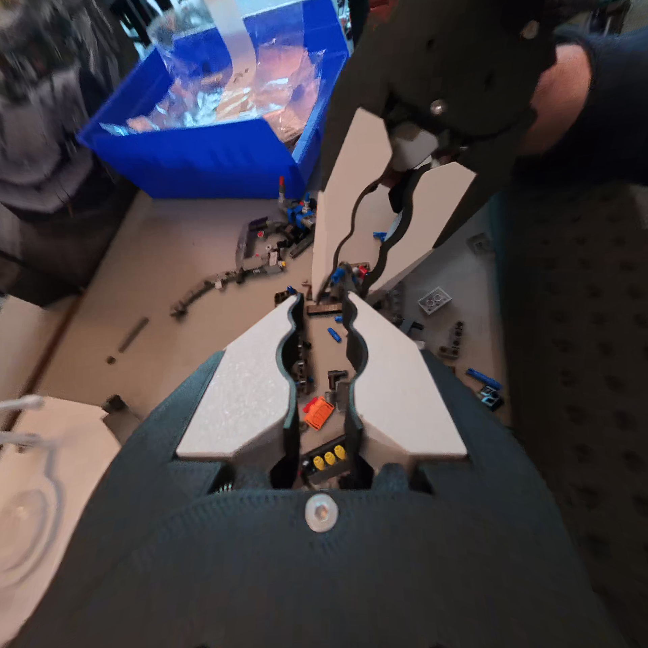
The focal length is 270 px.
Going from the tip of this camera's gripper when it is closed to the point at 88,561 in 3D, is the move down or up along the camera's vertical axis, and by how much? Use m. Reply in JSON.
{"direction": "down", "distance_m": 0.056}

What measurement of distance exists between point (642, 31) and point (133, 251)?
533 mm

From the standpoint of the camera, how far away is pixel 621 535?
0.139 metres

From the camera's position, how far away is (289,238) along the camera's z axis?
0.303 meters

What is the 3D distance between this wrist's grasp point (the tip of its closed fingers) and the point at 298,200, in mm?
208

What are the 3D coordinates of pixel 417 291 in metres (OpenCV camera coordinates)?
(0.085, -0.030, 0.246)

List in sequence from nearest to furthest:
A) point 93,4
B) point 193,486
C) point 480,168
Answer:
point 193,486, point 480,168, point 93,4

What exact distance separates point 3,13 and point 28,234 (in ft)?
0.759

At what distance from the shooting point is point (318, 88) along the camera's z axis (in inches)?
13.24

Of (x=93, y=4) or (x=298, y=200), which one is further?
(x=93, y=4)

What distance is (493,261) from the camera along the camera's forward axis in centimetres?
23.8

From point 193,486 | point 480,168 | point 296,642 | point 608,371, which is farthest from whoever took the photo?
point 608,371

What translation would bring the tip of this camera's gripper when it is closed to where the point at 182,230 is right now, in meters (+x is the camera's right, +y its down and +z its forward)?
(-0.197, -0.114, 0.225)

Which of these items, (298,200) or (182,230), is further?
(182,230)

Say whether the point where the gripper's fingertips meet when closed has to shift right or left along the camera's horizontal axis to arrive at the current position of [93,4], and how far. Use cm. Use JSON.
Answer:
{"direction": "left", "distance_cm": 31.7}

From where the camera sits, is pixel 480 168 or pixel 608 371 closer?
pixel 480 168

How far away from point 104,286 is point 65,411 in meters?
0.167

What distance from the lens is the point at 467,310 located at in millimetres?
227

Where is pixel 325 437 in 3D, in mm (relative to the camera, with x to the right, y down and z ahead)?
(1, 91, 218)

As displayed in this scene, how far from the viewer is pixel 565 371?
173mm

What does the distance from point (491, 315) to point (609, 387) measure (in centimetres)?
8.1

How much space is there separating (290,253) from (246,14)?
1.005 feet

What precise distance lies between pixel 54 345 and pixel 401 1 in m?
0.481

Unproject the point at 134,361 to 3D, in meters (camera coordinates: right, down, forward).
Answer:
(-0.214, 0.043, 0.306)

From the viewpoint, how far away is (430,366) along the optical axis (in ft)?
0.286

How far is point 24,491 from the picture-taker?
10.41 inches

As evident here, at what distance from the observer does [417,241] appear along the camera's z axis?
15.1cm
